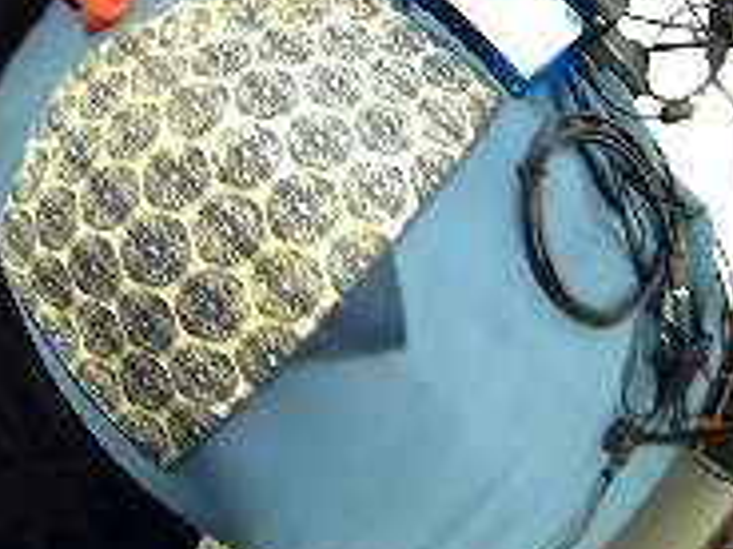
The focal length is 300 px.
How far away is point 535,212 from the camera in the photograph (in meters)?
0.176

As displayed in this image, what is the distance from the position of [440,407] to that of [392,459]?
4.2cm

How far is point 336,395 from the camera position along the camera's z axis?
157 millimetres

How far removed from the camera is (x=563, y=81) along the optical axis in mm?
189

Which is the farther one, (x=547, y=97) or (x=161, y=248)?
(x=547, y=97)

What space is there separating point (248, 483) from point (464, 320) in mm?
158

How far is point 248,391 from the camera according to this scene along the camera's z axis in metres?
0.146

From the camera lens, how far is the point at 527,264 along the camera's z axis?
0.602 feet

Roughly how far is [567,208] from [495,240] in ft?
0.236

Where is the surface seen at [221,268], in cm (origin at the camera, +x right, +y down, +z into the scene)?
(-7.1, -0.2, 13.8)

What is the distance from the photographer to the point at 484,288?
176 millimetres

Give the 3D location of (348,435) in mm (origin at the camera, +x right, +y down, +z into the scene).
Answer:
(-9, 91, 159)

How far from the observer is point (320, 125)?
14.5cm

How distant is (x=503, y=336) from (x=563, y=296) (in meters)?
0.051

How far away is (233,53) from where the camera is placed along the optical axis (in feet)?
0.429

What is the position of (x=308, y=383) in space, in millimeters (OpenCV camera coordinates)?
(-30, 59, 154)

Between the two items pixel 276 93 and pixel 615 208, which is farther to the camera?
pixel 615 208

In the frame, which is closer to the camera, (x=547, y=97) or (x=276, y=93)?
(x=276, y=93)

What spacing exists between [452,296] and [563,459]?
0.179 m

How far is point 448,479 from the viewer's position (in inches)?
6.80

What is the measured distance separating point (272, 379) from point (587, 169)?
0.872ft
